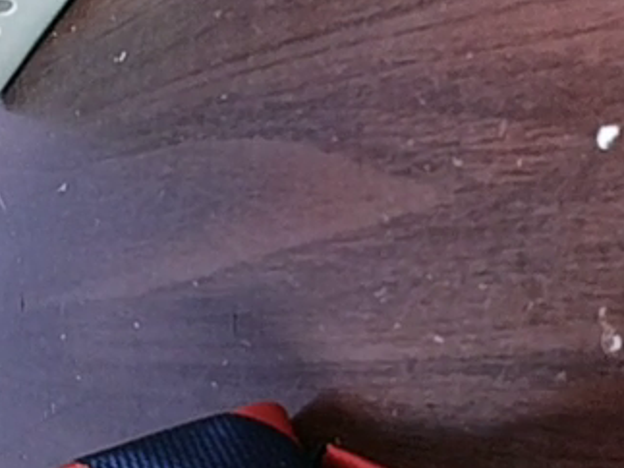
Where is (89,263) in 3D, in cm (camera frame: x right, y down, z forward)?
(-6.2, 0.8, 17.5)

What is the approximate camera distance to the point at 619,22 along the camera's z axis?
76mm

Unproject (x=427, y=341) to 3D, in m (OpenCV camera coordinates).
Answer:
(0.017, 0.016, 0.096)

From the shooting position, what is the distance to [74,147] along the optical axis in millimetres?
186

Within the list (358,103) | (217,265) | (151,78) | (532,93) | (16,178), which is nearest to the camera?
(532,93)

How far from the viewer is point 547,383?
0.082 metres

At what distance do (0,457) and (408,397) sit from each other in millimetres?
208

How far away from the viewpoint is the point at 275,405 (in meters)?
0.111

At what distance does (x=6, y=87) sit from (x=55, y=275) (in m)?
0.093

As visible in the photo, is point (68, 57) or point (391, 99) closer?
point (391, 99)

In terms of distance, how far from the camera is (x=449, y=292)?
0.307 ft

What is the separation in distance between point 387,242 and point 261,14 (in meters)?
0.055

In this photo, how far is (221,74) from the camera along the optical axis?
13.5 cm

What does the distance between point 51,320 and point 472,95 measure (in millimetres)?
155

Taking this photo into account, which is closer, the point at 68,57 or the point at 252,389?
the point at 252,389

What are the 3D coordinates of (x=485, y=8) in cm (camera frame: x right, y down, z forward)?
(2.5, -3.3, 9.0)

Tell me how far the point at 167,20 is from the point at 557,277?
4.43 inches

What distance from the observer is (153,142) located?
15.3 cm

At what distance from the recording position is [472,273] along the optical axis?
0.091m

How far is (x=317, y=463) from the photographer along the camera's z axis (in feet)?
0.352

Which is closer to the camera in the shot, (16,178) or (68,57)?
(68,57)

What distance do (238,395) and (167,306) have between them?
31mm

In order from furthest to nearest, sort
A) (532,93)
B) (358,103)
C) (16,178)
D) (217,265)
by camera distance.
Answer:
1. (16,178)
2. (217,265)
3. (358,103)
4. (532,93)
